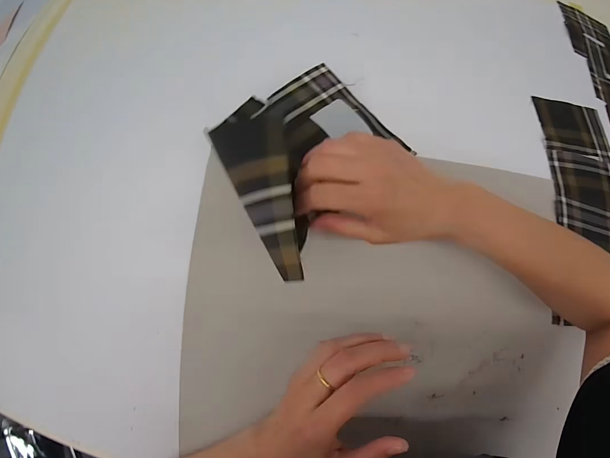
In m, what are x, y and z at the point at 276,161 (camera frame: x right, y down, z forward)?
(-0.022, -0.052, 0.265)

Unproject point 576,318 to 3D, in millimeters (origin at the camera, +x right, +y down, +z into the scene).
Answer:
(246, 76, 238)

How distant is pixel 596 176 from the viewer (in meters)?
0.35

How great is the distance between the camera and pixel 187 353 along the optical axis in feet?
1.06

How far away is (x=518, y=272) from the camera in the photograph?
25.5 cm

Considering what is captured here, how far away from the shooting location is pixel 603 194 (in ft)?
1.13

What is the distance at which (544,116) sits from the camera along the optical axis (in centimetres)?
38.0

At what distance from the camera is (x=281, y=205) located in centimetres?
25.9

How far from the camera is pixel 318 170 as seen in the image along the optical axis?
26.5cm

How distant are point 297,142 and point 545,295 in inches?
10.71

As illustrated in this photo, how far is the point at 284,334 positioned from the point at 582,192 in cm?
40.6

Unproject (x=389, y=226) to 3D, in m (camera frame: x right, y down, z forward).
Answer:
(0.066, -0.003, 0.268)

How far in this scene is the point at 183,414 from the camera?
310 millimetres

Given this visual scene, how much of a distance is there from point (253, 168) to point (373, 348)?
0.539 ft

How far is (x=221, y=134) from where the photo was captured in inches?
11.63
